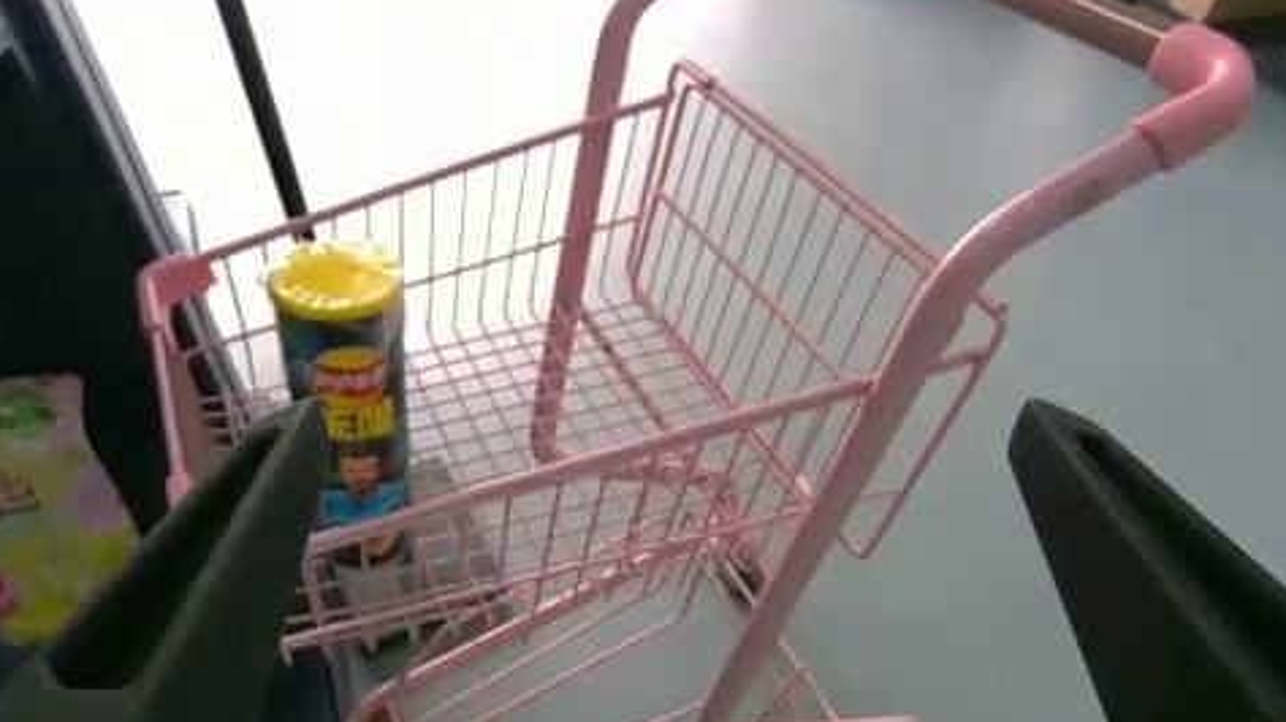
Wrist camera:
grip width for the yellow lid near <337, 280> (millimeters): 67
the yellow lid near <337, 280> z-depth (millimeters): 455
